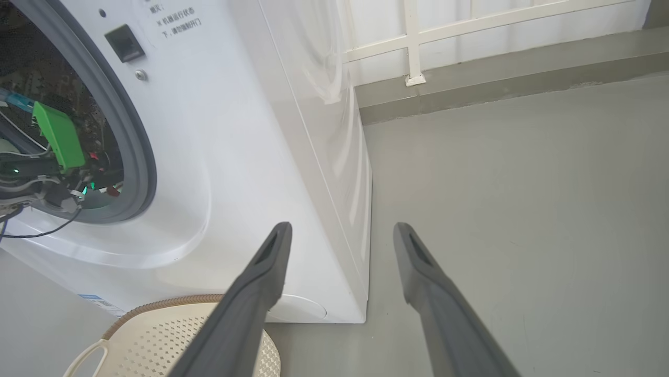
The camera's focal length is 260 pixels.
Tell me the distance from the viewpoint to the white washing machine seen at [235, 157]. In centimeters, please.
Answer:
20.2 centimeters
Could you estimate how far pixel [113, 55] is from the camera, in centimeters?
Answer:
17.6 centimeters
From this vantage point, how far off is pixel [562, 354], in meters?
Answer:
0.305 meters
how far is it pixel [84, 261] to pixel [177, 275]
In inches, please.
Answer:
6.0 inches
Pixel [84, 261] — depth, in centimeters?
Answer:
35.8 centimeters
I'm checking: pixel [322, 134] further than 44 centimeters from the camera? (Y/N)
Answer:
N
